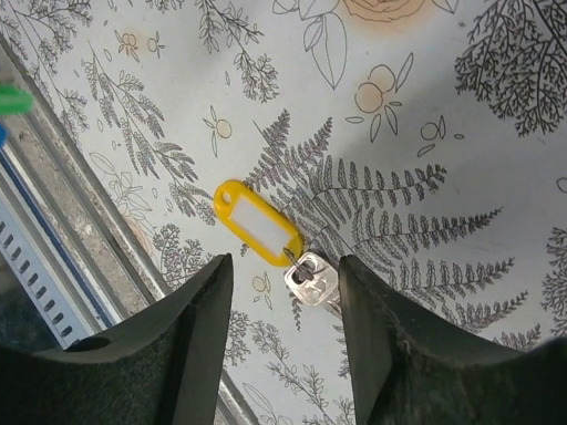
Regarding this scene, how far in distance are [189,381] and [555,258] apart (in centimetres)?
12.1

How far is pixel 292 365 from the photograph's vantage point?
8.24 inches

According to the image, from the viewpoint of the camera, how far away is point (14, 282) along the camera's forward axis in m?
0.321

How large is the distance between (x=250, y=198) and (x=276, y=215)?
1.4cm

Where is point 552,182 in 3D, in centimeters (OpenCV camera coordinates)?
(8.4, -0.9, 13.3)

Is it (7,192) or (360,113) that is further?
(7,192)

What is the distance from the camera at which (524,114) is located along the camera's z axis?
13.1 centimetres

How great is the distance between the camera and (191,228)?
216mm

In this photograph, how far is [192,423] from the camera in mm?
83

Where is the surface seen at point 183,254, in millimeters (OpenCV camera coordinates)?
(-52, 21, 225)

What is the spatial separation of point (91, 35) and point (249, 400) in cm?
20.4

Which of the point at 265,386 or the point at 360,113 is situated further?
the point at 265,386

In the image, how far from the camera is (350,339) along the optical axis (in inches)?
4.71

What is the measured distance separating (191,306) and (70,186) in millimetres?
195

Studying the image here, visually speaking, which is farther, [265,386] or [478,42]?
[265,386]

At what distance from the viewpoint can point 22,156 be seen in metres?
0.273

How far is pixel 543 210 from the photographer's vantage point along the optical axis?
136 millimetres
